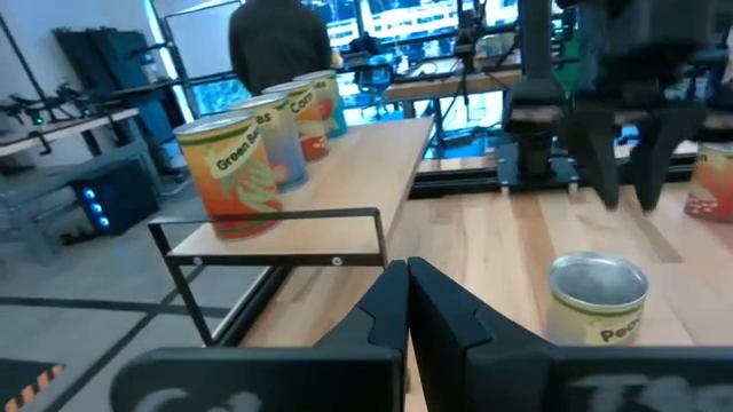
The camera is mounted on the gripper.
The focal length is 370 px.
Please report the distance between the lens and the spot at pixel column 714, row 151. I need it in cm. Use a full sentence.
The depth of the spot at pixel column 714, row 151 is 44.7 centimetres.
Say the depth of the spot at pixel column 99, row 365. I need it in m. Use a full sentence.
Along the camera's viewing axis, the spot at pixel column 99, row 365 is 1.603 metres out.
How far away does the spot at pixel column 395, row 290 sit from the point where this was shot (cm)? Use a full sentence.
In this image, the depth of the spot at pixel column 395, row 290 is roughly 8.3 centimetres.
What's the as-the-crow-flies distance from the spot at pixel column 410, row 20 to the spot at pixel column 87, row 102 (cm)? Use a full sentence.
The 3D distance between the spot at pixel column 410, row 20 and the spot at pixel column 87, row 102 comes to 296.7 centimetres.
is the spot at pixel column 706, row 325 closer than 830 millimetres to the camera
yep
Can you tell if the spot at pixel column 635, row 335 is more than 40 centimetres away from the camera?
nope
